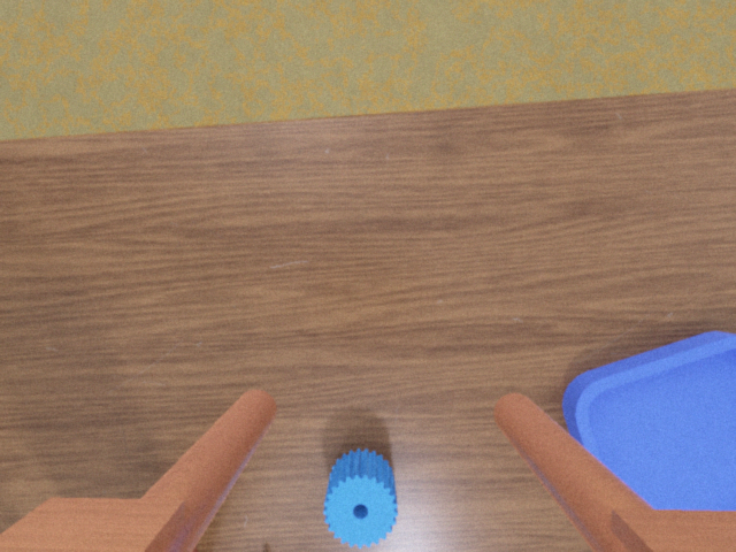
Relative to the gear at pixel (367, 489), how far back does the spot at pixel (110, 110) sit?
~0.965 m
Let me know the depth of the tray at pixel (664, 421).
~0.175 m
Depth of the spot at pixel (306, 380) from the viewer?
~0.180 m
